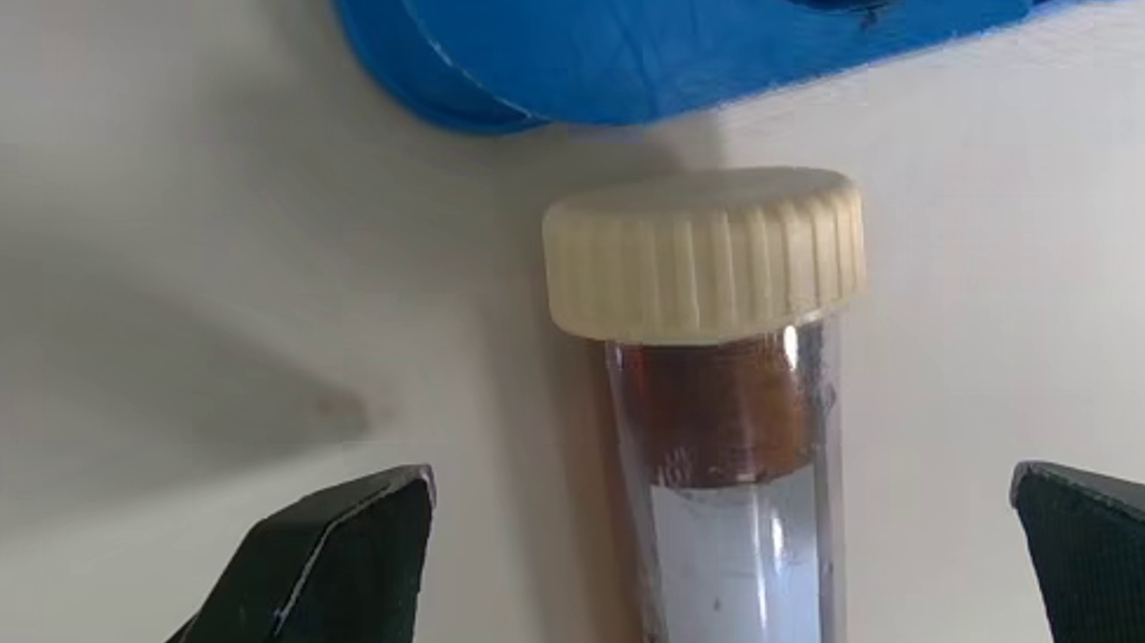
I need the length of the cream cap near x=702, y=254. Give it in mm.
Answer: 36 mm
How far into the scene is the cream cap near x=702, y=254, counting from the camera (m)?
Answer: 0.096 m
